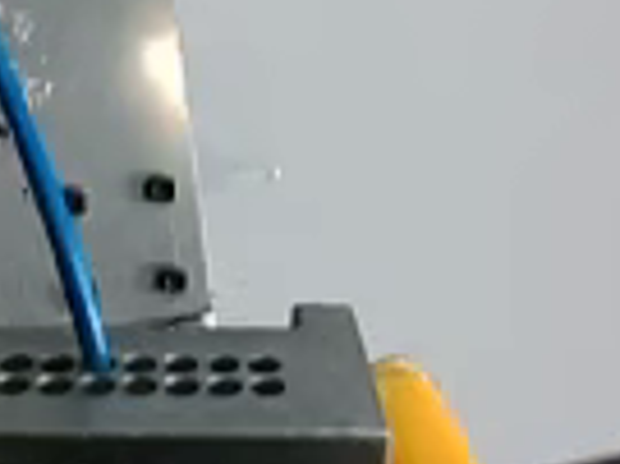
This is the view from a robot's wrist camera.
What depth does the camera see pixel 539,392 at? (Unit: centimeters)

119.9

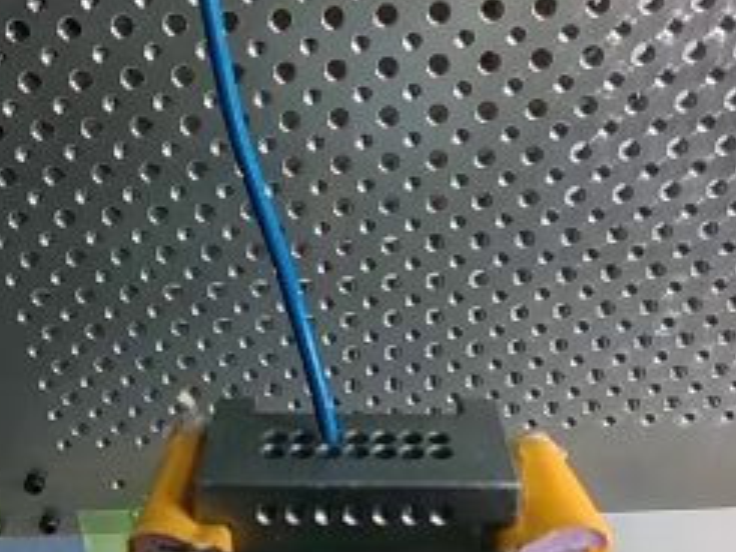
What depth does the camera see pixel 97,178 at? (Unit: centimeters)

38.5

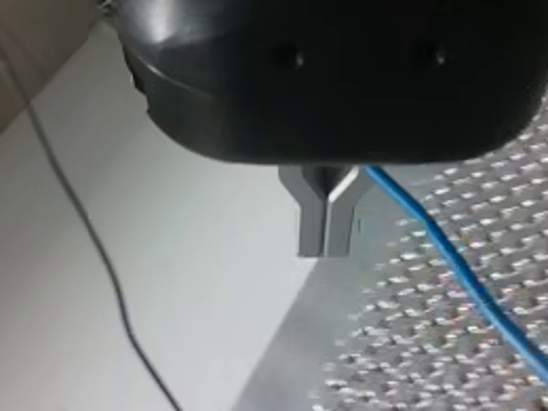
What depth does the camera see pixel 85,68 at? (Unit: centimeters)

246.1

